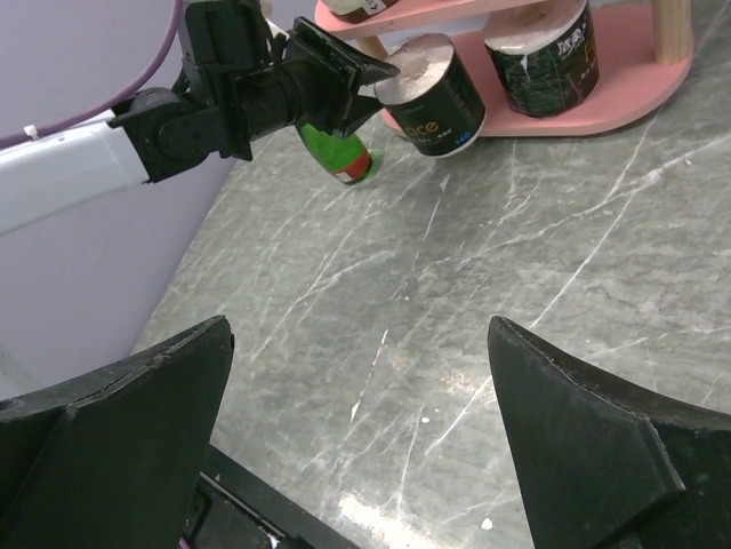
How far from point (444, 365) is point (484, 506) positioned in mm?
134

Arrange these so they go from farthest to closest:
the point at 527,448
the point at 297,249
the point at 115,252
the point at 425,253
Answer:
the point at 115,252 → the point at 297,249 → the point at 425,253 → the point at 527,448

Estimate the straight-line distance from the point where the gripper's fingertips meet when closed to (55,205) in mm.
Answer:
320

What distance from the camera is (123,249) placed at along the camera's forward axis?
79.0 centimetres

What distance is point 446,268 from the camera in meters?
0.520

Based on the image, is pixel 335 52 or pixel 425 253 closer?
pixel 335 52

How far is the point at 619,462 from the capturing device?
0.068 m

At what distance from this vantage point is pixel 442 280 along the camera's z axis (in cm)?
51.4

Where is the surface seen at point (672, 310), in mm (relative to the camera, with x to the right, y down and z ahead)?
(253, 32, 378)

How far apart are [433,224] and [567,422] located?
0.481 meters

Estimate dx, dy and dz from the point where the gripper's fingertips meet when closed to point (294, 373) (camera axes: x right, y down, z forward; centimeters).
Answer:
(-9.7, 11.0, 42.1)

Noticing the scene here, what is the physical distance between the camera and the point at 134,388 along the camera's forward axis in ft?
0.293

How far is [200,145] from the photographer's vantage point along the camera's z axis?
0.375m

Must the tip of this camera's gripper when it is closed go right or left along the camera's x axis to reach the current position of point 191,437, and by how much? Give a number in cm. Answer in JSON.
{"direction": "left", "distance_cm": 4.3}

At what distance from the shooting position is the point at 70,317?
73.6cm

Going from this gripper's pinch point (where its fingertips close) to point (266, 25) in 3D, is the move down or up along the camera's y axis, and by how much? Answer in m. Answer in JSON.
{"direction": "up", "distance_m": 0.224}

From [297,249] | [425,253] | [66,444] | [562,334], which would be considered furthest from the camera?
[297,249]

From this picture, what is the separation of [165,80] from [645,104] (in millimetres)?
769

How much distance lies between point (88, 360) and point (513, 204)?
0.737 meters

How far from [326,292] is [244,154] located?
0.247 meters

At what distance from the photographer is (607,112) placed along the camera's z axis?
0.466 m

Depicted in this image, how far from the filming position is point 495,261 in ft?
1.606

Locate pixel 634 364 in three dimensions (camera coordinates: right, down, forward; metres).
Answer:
(0.219, 0.077, 0.375)

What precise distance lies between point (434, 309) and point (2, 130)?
66.6cm

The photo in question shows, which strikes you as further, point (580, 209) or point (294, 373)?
point (294, 373)

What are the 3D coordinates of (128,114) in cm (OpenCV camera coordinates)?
(-19.1, -12.2, 34.5)

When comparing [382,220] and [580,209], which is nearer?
[580,209]
